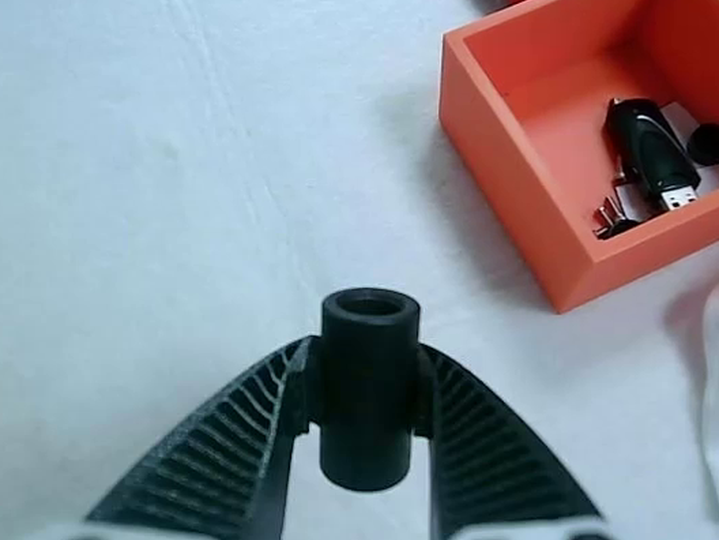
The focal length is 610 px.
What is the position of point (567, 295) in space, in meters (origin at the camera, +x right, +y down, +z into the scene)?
(0.074, 0.009, 0.215)

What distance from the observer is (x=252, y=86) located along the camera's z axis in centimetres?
28.6

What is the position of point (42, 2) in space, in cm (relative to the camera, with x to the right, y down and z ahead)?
(-16.2, -13.7, 32.3)

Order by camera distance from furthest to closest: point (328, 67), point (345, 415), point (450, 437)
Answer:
point (328, 67) > point (345, 415) > point (450, 437)

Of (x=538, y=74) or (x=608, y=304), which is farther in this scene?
(x=538, y=74)

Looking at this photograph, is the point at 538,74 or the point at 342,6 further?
the point at 342,6

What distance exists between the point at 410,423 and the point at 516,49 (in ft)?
0.57

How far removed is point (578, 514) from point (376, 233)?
6.89 inches

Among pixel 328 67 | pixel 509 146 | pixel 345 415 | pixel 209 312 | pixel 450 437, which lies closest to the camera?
pixel 450 437

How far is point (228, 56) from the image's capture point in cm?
29.5

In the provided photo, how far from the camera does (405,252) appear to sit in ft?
0.80

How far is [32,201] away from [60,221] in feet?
0.06

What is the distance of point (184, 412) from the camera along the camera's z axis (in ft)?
0.74

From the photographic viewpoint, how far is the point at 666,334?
22.3 cm

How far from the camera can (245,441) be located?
0.329 feet

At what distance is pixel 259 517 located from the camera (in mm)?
89

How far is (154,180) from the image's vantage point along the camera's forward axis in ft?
0.89

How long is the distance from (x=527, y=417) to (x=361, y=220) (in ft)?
0.33

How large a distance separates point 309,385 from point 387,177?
0.15 m

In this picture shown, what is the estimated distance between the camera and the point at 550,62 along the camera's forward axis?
0.26 m

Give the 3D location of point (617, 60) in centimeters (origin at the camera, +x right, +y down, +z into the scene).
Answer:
(11.5, -9.3, 27.1)

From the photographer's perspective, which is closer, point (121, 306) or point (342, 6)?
point (121, 306)
